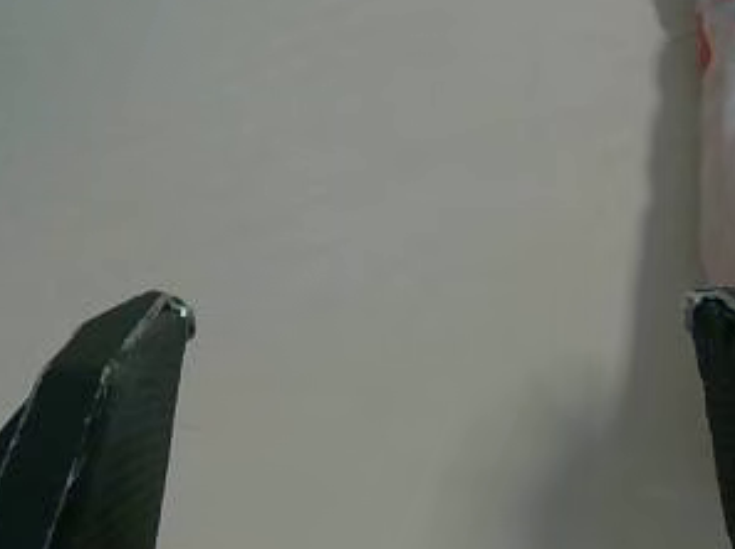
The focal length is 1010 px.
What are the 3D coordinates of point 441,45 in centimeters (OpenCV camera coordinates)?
(3.5, -10.8, 47.1)

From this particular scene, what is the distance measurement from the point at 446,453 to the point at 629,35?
22.2cm

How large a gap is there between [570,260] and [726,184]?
73 millimetres

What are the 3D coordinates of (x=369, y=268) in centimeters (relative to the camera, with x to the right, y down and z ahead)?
(0.1, -0.3, 41.3)

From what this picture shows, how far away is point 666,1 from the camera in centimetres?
47.6

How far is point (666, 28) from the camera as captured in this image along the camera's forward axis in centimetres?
46.6

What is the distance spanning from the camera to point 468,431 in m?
0.378

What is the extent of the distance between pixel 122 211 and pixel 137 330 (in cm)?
34.7

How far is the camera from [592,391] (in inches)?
15.09

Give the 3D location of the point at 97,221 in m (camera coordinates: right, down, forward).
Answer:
(-0.115, -0.023, 0.428)

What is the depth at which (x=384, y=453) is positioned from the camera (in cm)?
37.5

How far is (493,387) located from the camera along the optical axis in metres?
0.386

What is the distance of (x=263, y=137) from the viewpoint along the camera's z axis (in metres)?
0.448

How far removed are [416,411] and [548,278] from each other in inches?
3.08

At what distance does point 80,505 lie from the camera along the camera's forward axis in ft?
0.254

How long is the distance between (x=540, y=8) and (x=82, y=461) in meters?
0.439

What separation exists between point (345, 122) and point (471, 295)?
0.103m

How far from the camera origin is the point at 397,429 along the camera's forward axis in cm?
38.0
